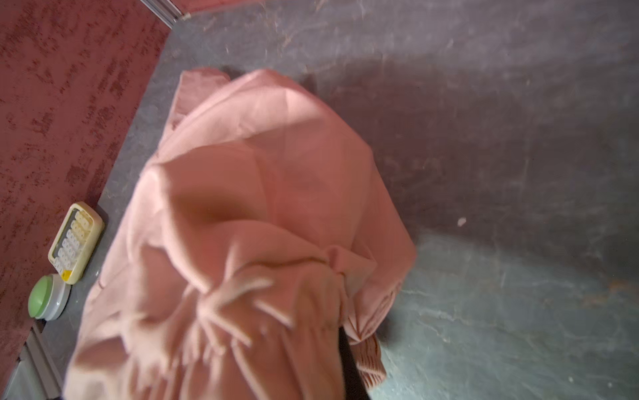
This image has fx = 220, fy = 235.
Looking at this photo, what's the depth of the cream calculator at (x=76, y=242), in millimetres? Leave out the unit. 439
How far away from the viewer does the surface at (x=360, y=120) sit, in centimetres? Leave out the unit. 26.3
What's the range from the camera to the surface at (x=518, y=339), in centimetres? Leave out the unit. 16.4
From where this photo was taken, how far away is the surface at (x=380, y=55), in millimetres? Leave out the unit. 271
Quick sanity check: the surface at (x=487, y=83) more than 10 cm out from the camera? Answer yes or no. Yes
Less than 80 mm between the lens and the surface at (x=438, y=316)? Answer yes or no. No
